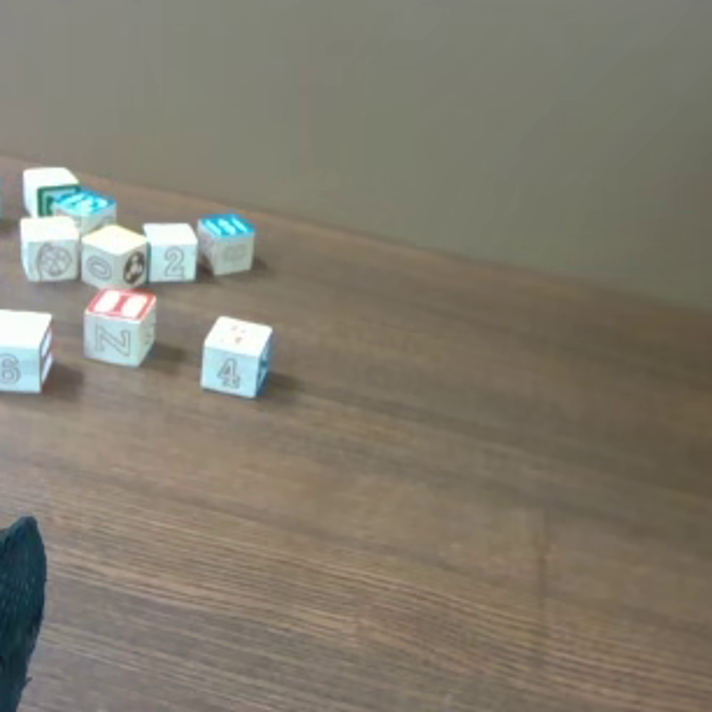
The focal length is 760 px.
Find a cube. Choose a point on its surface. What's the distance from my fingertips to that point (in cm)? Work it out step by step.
Where the fingertips would meet: pixel (407, 568), depth ≈ 9.5 cm
Cube: pixel (10, 338), depth ≈ 36.3 cm
Forward = object depth − fingertip depth = 36.3 − 9.5 = 26.8 cm
Right of the fingertips ≈ -19.3 cm
Down from the fingertips ≈ -1.2 cm
Distance = √(forward² + right² + down²) = √(26.8² + (-19.3)² + (-1.2)²) = 33.0 cm
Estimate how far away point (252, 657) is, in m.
0.273
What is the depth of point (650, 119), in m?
0.573
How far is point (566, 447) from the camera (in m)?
0.424
